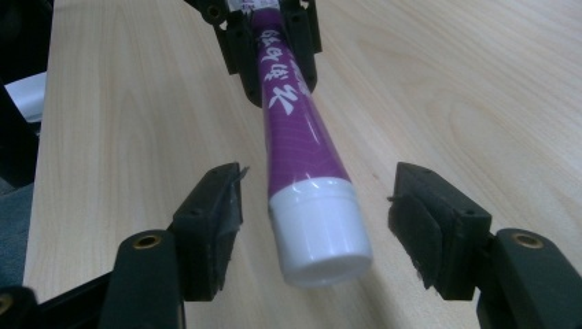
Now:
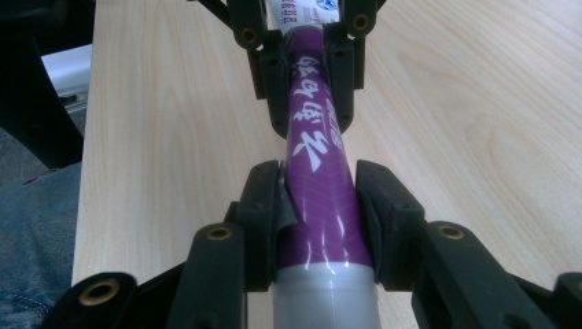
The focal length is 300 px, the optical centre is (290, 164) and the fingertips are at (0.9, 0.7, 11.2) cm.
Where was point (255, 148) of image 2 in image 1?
[215, 143]
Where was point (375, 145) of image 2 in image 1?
[336, 129]
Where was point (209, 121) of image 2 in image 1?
[168, 120]
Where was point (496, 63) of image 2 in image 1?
[452, 41]
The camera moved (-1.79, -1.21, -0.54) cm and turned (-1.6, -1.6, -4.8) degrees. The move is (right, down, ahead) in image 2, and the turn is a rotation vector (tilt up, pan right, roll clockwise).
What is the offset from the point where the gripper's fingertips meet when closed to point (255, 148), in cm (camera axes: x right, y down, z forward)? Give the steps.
Same point in image 1: (215, 143)
Lens distortion: small
With the camera's turn undone = (215, 143) rotated by (1.6, 1.6, 4.8) degrees = (226, 129)
Shift in x = 226 - 255 = -29 px
Pixels from centre = 226 - 290 = -64 px
Depth = (focal length × move right - pixels from centre × move ahead) / shift = (300 × (-1.79) - (-64) × (-0.54)) / (-29) = (-537 - 34.56) / (-29) = -571.56 / (-29) = 19.7 cm
Right of the camera = (x - centre x) × depth / focal length = (255 - 290) × 19.7 / 300 = -2.3 cm
Down from the camera = (y - centre y) × depth / focal length = (148 - 164) × 19.7 / 300 = -1.1 cm
Offset = (right, down, depth) - fingertips = (-2.3, -1.1, 19.7) - (0.9, 0.7, 11.2) = (-3.2, -1.8, 8.5) cm
Between the fingers? no
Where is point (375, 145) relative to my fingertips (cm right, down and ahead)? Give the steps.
Same point in image 1: (336, 129)
Lens distortion: small
With the camera's turn undone = (336, 129) rotated by (1.6, 1.6, 4.8) degrees = (348, 125)
Shift in x = 348 - 375 = -27 px
Pixels from centre = 348 - 290 = 58 px
Depth = (focal length × move right - pixels from centre × move ahead) / shift = (300 × (-1.79) - 58 × (-0.54)) / (-27) = (-537 - (-31.32)) / (-27) = -505.68 / (-27) = 18.7 cm
Right of the camera = (x - centre x) × depth / focal length = (375 - 290) × 18.7 / 300 = 5.3 cm
Down from the camera = (y - centre y) × depth / focal length = (145 - 164) × 18.7 / 300 = -1.2 cm
Offset = (right, down, depth) - fingertips = (5.3, -1.2, 18.7) - (0.9, 0.7, 11.2) = (4.4, -1.9, 7.5) cm
Between the fingers? no
